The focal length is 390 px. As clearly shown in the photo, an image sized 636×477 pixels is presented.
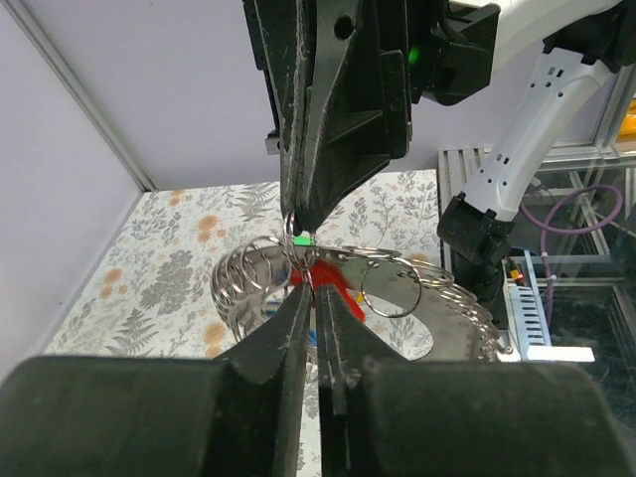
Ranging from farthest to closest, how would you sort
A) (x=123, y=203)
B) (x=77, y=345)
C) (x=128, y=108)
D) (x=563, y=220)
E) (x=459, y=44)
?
(x=123, y=203) → (x=128, y=108) → (x=77, y=345) → (x=563, y=220) → (x=459, y=44)

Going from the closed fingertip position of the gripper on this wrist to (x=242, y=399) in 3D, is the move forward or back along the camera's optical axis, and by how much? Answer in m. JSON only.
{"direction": "back", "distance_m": 0.105}

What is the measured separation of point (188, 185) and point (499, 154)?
0.769 m

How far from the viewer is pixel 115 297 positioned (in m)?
0.751

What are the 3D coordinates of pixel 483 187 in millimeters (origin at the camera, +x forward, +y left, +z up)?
(482, -204, 70)

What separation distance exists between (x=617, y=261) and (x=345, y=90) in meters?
0.586

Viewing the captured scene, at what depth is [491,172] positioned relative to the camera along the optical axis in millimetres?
474

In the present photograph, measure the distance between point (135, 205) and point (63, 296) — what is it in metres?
0.272

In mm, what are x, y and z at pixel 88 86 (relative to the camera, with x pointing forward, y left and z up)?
(817, 495, 335)

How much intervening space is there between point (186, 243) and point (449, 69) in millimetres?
666

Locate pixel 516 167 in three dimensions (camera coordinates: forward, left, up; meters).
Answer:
(0.455, -0.233, 0.090)

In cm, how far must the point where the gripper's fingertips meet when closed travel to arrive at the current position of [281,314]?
4.2

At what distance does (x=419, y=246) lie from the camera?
66.2 cm

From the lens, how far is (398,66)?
0.175m

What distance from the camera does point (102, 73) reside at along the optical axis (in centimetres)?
78.7

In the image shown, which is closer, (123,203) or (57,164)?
(57,164)

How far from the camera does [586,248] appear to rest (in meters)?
0.586

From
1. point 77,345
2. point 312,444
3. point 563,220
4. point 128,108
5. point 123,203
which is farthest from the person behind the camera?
point 123,203

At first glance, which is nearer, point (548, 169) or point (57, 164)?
point (548, 169)

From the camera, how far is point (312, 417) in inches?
20.22

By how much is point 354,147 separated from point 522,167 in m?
0.353

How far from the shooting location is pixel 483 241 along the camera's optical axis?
48.4cm

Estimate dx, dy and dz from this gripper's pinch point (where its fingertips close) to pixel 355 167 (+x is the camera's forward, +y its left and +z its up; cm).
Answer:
(3.2, -2.0, 5.4)

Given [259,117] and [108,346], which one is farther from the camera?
[259,117]

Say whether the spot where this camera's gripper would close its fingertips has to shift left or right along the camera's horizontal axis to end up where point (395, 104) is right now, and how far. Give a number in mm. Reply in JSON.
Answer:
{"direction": "right", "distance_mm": 39}

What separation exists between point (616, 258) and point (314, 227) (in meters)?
0.615

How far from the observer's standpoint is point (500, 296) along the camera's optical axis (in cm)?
56.1
